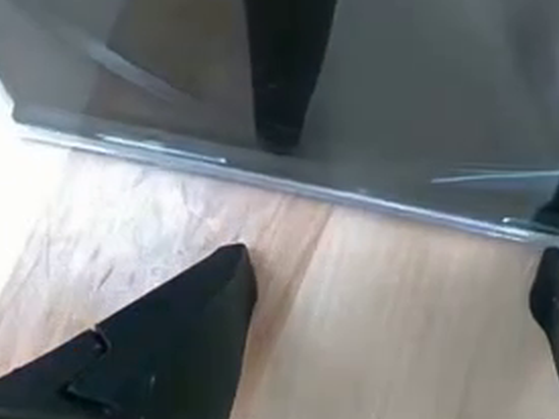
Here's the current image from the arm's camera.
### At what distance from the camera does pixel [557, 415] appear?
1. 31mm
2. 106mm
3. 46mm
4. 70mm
2

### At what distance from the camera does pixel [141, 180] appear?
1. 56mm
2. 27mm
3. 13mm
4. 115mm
4

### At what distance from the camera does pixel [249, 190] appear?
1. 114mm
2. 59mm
1

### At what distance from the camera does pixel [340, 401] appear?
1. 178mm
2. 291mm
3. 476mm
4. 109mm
4

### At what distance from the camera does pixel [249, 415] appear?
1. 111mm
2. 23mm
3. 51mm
1

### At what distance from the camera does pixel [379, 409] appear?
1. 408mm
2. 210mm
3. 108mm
3

